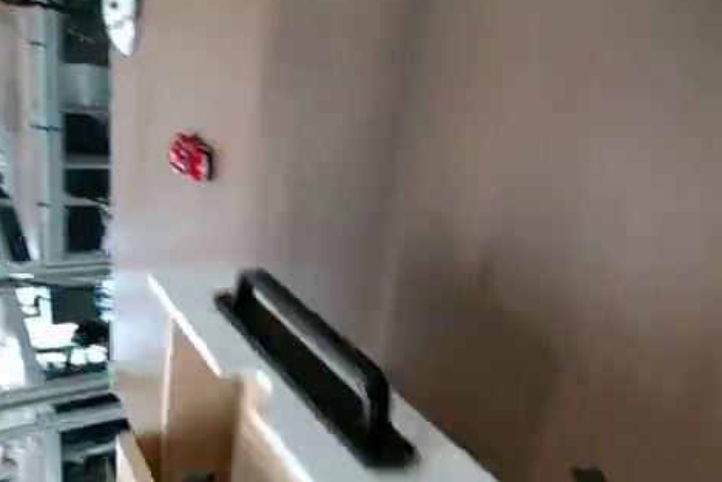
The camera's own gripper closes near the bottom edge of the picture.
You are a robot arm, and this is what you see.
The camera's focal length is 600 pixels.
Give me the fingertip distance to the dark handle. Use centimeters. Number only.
17.3
